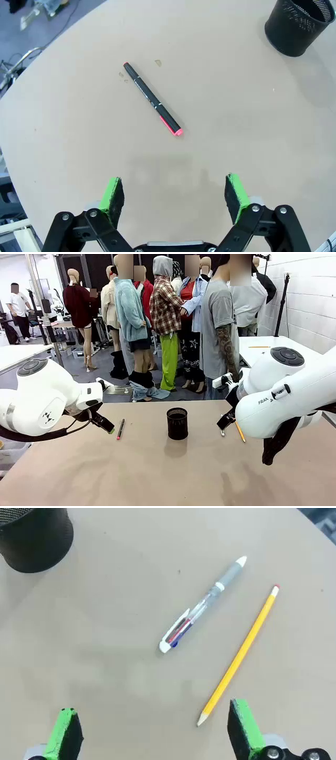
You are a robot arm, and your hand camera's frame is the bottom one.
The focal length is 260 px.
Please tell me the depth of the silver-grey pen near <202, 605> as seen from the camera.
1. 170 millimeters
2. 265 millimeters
2
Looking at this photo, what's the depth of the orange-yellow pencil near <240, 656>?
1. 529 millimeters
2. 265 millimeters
2
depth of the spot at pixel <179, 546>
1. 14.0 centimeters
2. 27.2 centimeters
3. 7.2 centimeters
2
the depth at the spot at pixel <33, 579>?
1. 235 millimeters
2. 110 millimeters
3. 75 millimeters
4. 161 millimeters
1
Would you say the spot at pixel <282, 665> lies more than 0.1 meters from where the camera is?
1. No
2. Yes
2
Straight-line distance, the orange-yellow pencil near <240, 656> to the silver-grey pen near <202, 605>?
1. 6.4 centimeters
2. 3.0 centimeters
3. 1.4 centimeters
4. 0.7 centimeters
1
